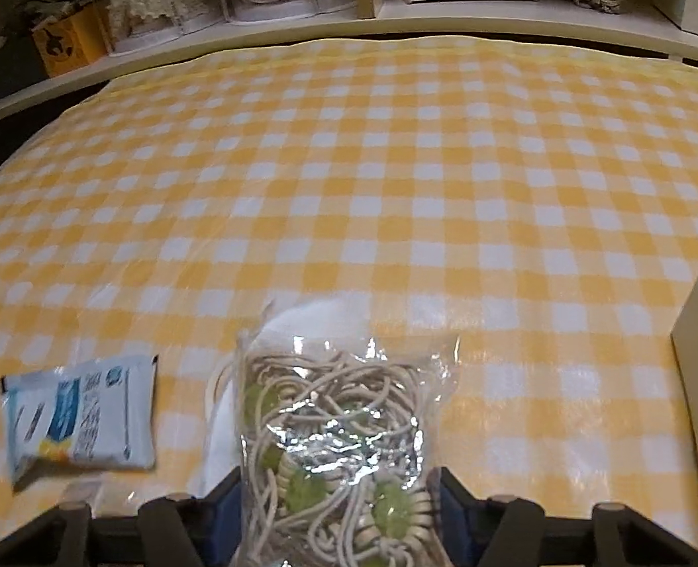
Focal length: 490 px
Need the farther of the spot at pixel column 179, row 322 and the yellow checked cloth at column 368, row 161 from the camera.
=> yellow checked cloth at column 368, row 161
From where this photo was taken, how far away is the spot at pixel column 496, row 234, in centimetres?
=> 28.7
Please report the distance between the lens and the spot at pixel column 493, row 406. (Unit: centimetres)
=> 21.7
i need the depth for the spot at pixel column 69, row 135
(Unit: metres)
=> 0.452
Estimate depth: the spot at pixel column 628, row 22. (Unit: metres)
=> 0.470
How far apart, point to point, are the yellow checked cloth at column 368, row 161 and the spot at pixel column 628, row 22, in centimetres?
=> 42.2
